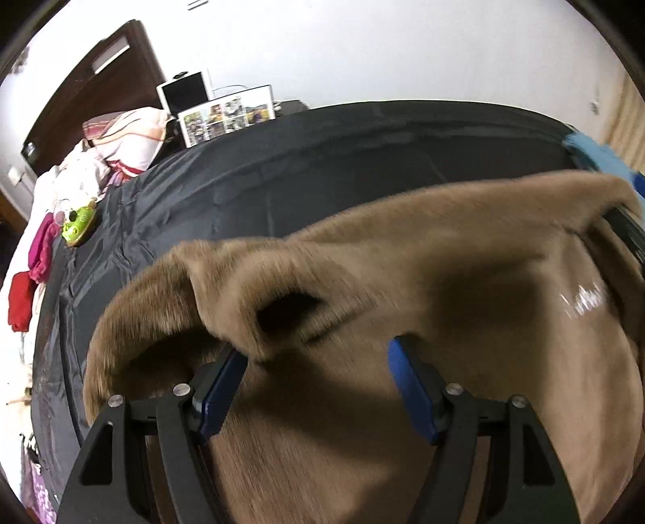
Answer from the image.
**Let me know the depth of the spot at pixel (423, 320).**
~4.8 in.

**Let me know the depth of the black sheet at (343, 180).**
~8.0 in.

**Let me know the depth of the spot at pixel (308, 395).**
~4.5 in.

